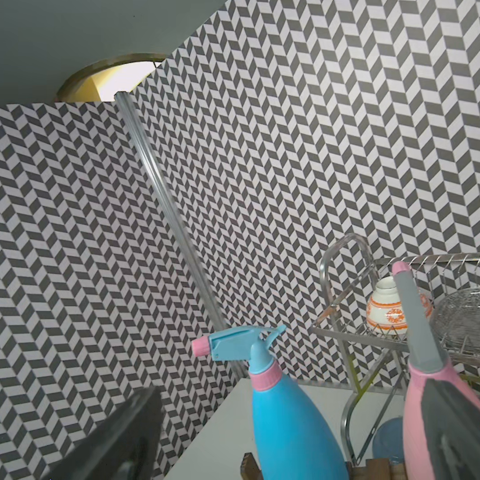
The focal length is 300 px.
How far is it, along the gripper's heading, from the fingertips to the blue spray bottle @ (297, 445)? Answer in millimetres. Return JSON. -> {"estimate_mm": 100}
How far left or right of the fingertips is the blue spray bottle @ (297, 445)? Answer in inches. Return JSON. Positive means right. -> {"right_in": 1.0}
